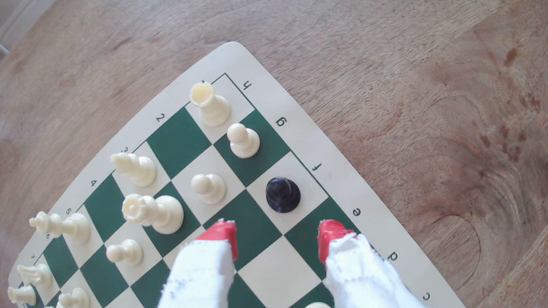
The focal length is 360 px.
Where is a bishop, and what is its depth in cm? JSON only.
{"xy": [282, 194], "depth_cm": 20.6}
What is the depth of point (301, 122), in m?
0.230
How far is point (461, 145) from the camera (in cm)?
21.8
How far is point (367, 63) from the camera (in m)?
0.238
